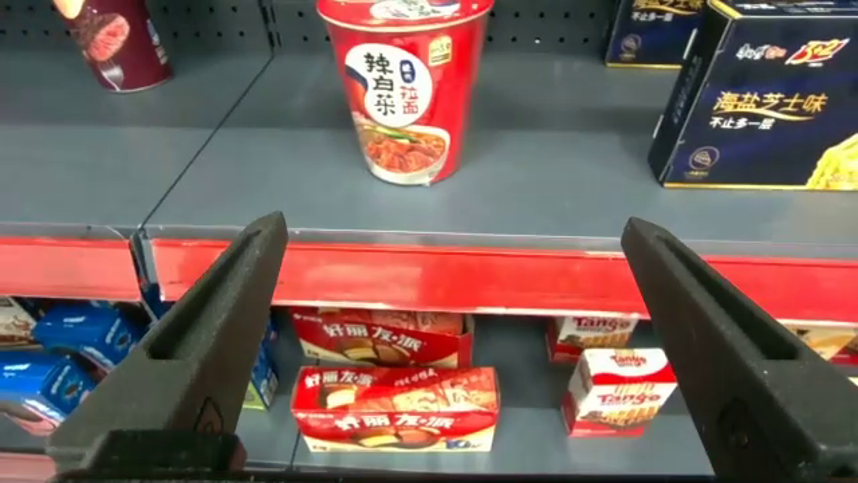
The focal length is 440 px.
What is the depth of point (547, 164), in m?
0.330
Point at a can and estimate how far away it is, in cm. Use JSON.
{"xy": [111, 27], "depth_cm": 37.7}
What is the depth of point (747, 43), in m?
0.240
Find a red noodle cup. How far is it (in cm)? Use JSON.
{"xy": [406, 42], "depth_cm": 24.8}
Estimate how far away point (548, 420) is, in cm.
61.5
